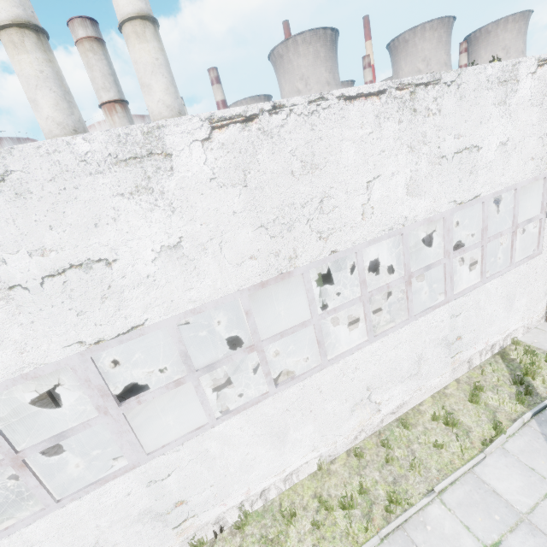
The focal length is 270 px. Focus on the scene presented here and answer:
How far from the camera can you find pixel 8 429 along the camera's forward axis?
10922 millimetres

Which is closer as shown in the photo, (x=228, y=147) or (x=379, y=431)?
(x=228, y=147)

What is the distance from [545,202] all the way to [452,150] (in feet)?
14.6

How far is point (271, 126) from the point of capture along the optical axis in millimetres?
4414

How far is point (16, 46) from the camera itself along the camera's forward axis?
53.4 ft

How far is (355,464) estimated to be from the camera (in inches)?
263

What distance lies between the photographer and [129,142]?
3.74 m

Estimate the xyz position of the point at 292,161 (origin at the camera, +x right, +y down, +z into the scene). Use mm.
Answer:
(330, -1913, 4691)

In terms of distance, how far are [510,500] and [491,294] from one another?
16.1 ft

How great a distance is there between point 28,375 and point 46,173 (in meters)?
2.87

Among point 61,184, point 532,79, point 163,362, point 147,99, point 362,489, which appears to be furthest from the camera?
point 147,99

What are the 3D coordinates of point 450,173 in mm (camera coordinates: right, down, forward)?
(4005, -2268, 6176)

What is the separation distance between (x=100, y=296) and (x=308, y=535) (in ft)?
20.4

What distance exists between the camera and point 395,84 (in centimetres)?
510

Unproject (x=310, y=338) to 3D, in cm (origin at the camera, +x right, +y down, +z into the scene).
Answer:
(159, 279, 1168)

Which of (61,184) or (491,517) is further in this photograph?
(491,517)

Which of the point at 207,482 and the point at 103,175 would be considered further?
the point at 207,482

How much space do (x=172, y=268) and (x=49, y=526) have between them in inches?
188

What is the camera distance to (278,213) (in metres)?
4.80

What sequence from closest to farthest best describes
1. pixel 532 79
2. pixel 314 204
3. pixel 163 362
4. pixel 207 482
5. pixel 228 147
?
pixel 228 147 < pixel 314 204 < pixel 207 482 < pixel 532 79 < pixel 163 362

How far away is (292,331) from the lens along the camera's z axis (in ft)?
18.2

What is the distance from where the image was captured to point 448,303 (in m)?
7.25

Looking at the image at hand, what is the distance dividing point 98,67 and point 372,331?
73.5m
